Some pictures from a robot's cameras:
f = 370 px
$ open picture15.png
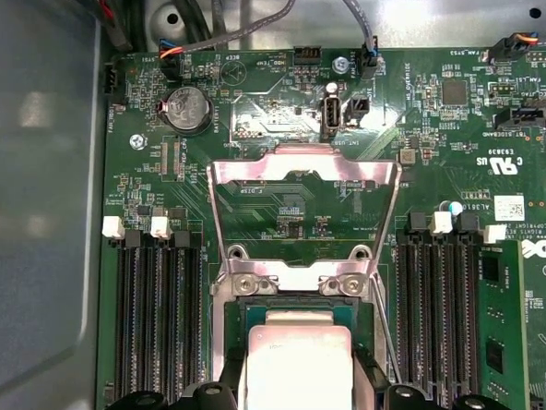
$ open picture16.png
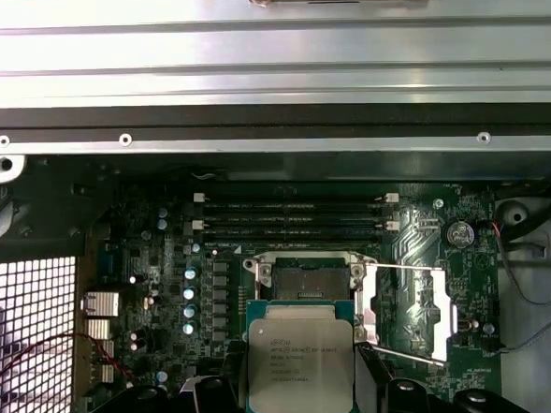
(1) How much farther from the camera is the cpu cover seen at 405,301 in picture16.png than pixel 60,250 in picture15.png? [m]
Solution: 0.139 m
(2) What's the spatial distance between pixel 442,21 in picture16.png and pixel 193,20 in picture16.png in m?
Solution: 0.215 m
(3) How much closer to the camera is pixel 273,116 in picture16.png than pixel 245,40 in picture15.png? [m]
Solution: 0.043 m
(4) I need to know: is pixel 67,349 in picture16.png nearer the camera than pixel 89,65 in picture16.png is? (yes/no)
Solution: Yes
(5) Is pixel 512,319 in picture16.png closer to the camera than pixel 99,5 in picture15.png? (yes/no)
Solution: No
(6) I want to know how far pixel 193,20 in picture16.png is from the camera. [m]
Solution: 0.324 m
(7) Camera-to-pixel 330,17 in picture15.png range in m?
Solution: 0.186 m
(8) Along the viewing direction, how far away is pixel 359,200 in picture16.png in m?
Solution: 0.285 m
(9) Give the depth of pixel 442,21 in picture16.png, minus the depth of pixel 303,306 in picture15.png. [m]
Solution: 0.159 m
